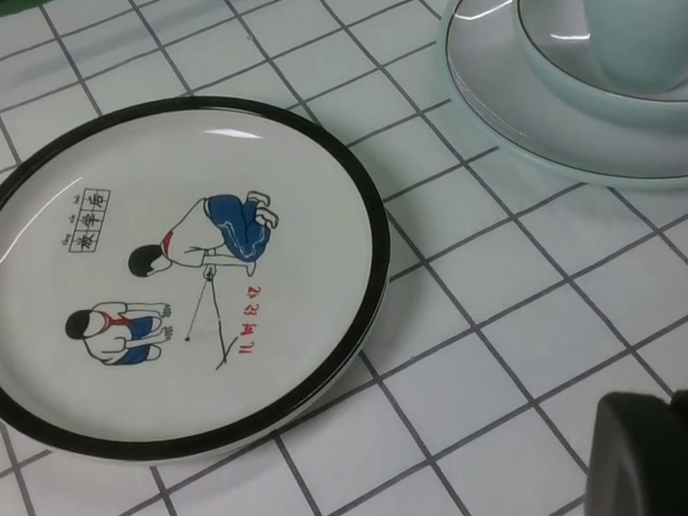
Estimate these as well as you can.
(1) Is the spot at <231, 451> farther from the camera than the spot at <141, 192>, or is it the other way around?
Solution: the spot at <141, 192>
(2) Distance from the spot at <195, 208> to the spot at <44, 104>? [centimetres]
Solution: 11.9 cm
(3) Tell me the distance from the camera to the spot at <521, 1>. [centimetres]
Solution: 41.3 cm
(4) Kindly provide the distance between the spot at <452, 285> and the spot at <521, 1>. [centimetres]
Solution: 14.1 cm
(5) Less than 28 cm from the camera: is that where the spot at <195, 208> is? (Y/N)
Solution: N
